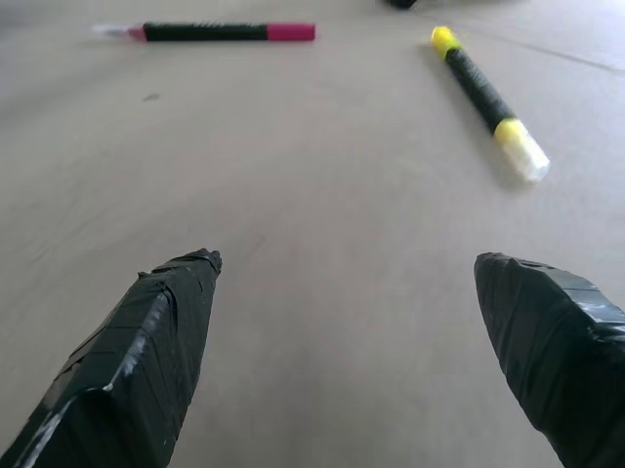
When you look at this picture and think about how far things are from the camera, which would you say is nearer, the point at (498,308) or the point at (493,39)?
point at (498,308)
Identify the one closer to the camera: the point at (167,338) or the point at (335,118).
point at (167,338)
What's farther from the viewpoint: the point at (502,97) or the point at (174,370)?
point at (502,97)
